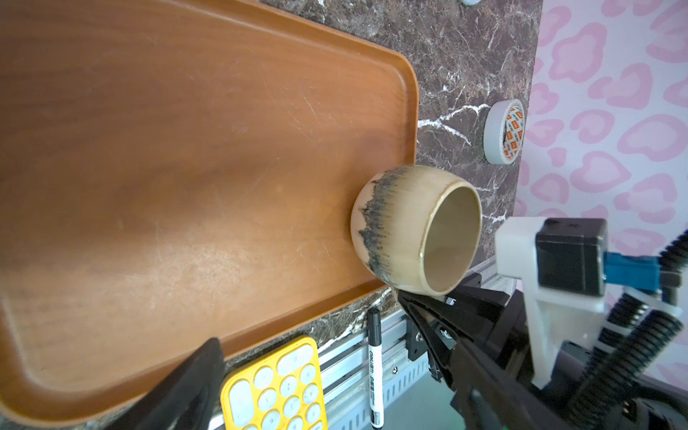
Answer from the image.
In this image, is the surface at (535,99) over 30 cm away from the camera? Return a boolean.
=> True
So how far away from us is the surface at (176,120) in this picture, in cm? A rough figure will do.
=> 14 cm.
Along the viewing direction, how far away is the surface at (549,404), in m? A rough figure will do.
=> 0.15 m.
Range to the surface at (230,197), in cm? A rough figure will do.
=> 17 cm.
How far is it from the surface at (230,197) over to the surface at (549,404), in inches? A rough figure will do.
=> 9 in.
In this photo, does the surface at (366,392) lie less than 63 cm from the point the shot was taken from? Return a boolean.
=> True
